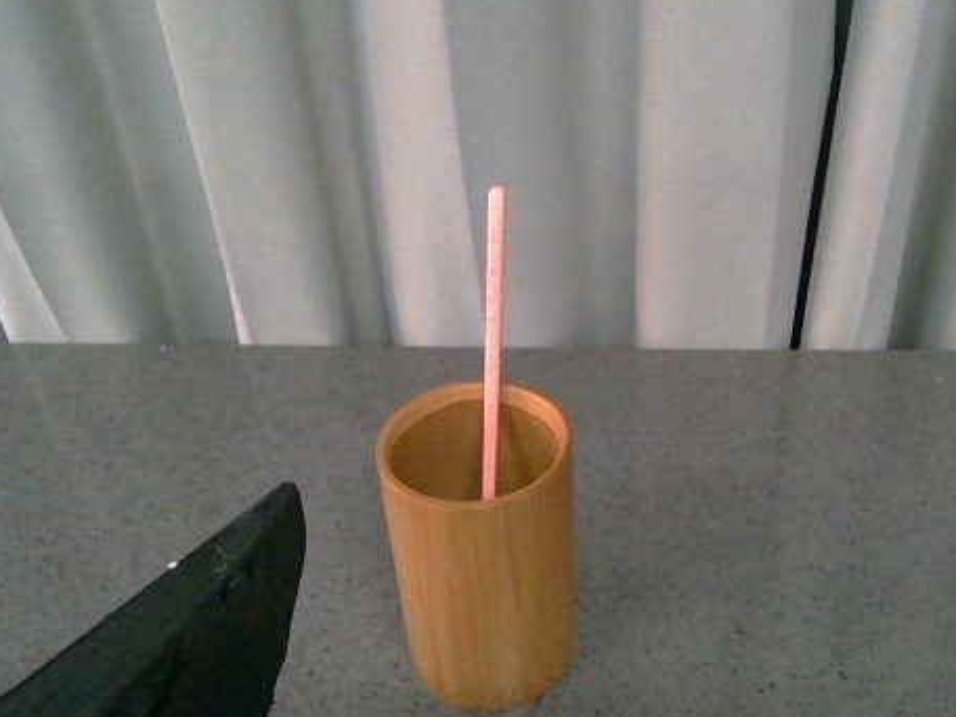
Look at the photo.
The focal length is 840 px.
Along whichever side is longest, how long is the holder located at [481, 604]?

14.6cm

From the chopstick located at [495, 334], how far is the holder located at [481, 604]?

11.4cm

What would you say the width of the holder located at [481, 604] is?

7.5cm

